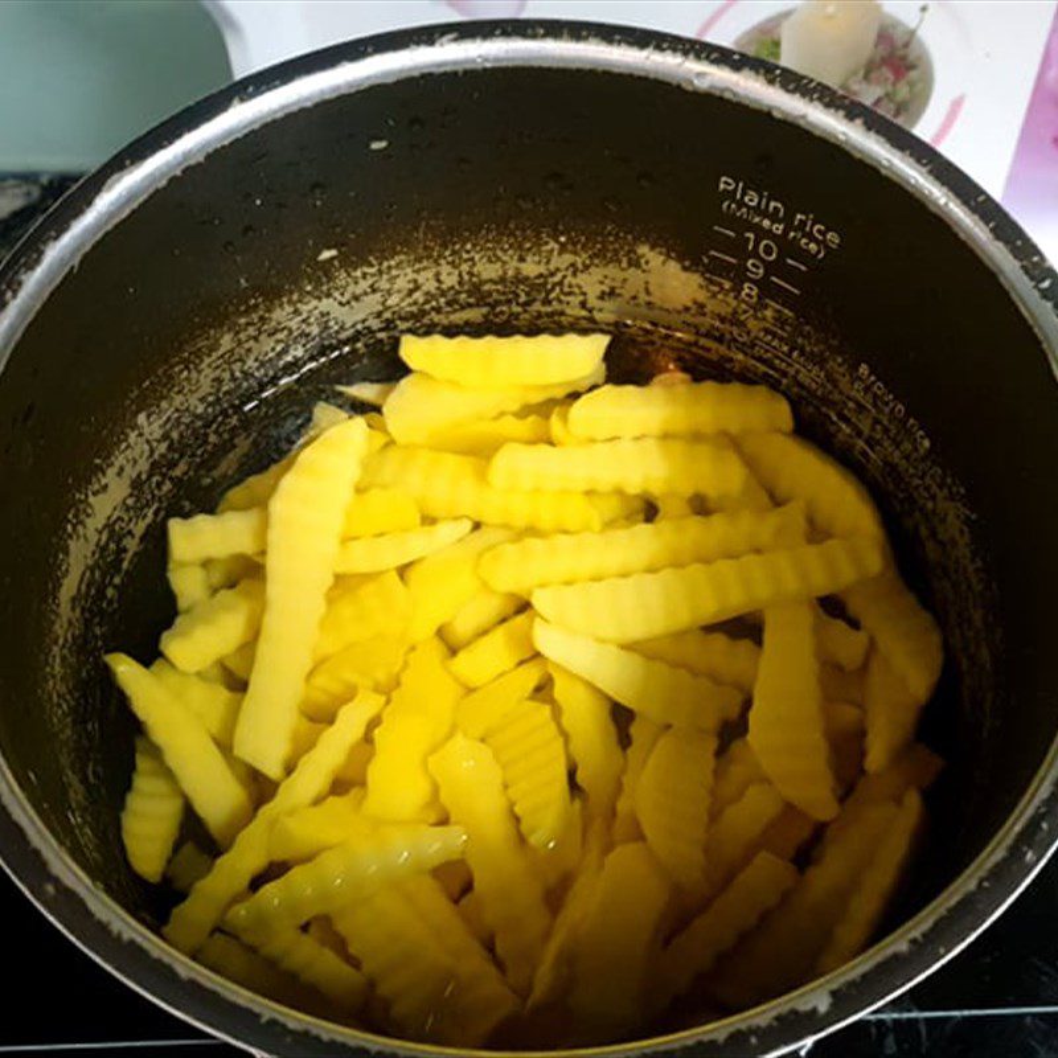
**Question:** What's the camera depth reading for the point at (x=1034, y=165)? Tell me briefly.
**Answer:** It's 0.638 m away.

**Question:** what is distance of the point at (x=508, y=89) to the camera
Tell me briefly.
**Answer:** 0.568 m.

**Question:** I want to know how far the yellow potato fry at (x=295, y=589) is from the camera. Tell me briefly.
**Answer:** It's roughly 0.578 m from the lens.

